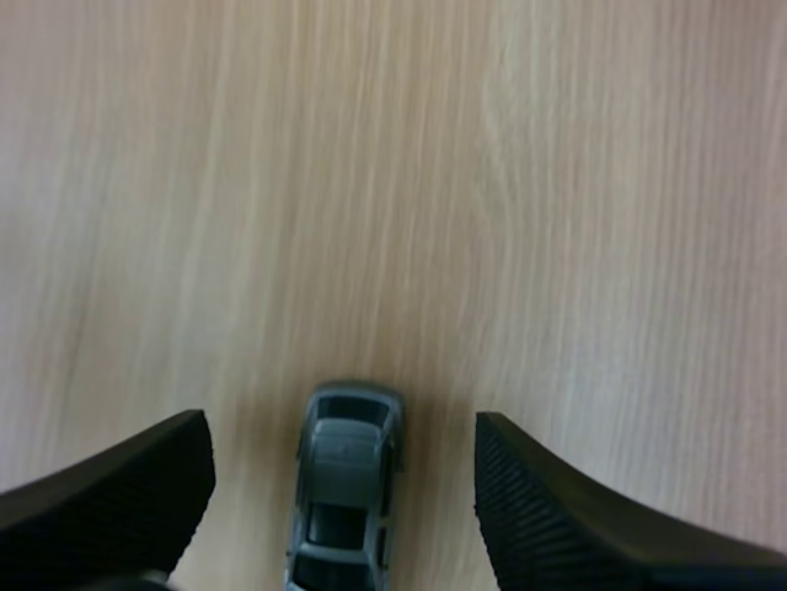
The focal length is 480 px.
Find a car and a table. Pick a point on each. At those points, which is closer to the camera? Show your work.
Car: pixel (342, 499), depth ≈ 11.0 cm
Table: pixel (517, 185), depth ≈ 13.6 cm
Comparison: 11.0 < 13.6
Closer: car
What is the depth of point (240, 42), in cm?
13.8
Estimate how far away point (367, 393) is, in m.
0.12
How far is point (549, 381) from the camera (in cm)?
13.3
